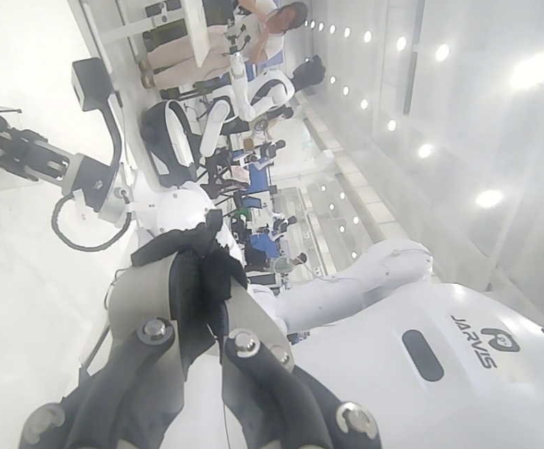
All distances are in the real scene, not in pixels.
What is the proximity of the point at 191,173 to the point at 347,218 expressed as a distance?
3804 millimetres

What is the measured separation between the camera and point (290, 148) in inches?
242.52

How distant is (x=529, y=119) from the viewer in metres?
4.022

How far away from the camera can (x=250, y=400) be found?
0.256ft

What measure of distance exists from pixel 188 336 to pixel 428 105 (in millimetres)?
5720

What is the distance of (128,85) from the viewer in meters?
2.456

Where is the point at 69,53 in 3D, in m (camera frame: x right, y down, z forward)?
(-0.394, -0.327, 0.570)

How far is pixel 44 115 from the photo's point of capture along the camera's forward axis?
1.499 feet

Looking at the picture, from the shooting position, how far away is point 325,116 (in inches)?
265.24

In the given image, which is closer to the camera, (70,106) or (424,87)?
(70,106)

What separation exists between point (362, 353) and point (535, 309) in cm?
464.2

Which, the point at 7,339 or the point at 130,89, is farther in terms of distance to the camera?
the point at 130,89

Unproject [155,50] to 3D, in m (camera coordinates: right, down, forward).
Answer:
(-1.035, -1.473, 2.698)

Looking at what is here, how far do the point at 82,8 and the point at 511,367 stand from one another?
8.498 feet

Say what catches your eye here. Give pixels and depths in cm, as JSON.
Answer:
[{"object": "black strap", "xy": [211, 286], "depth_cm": 11.8}]

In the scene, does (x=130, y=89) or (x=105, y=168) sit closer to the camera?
(x=105, y=168)

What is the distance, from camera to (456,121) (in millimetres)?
4804

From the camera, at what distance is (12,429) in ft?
0.894
